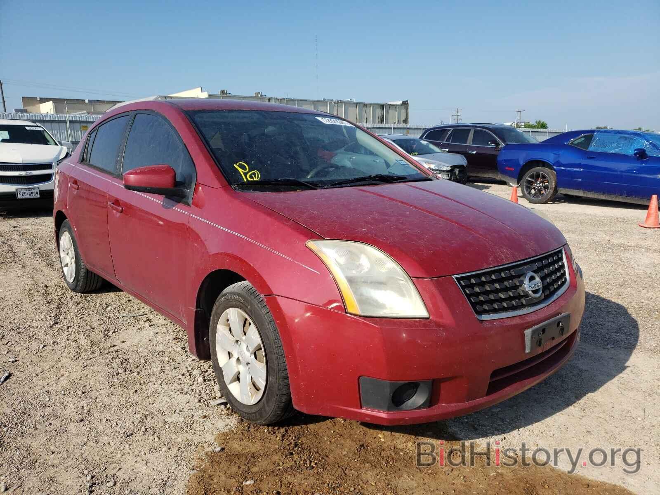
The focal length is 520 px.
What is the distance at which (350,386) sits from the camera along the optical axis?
2.18 meters

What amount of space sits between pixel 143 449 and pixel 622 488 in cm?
214

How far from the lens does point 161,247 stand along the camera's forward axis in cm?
311

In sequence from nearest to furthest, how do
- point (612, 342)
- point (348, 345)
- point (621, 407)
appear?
point (348, 345) < point (621, 407) < point (612, 342)

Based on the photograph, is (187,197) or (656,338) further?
(656,338)

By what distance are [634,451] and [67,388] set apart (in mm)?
3056

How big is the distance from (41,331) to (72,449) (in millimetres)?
1788

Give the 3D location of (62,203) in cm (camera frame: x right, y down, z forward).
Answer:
(-238, -39, 459)

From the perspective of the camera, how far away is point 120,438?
8.41 ft

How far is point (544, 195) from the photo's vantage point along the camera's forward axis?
1090cm

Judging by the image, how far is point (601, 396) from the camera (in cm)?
292

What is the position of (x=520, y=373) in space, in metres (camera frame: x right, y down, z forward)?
(0.90, 0.60, 2.44)

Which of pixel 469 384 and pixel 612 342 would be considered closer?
pixel 469 384

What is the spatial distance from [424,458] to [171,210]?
191 cm

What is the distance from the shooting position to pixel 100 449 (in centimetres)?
247

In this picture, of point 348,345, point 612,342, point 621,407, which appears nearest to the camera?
point 348,345

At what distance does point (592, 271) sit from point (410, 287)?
4.13m

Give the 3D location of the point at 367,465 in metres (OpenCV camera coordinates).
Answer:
(0.17, 0.98, 2.33)

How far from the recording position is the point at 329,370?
86.0 inches

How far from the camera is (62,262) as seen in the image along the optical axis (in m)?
4.93

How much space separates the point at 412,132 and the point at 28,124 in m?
20.3

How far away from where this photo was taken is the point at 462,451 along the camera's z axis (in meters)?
2.45

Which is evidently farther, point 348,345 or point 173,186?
point 173,186
